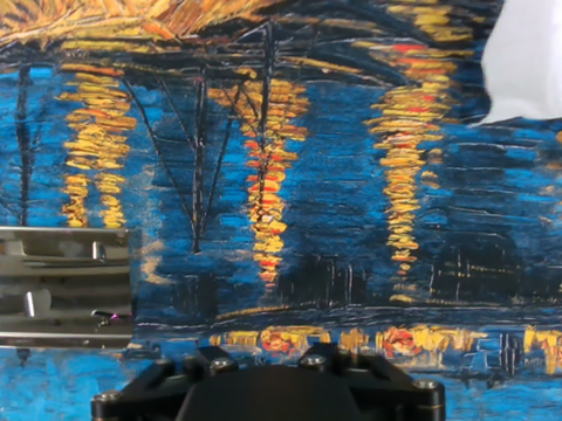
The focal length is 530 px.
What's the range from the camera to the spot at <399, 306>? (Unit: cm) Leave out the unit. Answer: 44.5
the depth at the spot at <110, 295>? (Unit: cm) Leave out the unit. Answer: 45.0
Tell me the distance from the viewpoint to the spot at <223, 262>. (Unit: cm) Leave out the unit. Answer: 44.2
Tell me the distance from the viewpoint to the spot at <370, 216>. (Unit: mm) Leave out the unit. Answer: 436
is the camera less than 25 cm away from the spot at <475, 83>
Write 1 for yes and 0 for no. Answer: 0
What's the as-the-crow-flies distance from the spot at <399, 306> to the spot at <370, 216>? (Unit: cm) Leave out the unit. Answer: 8.1
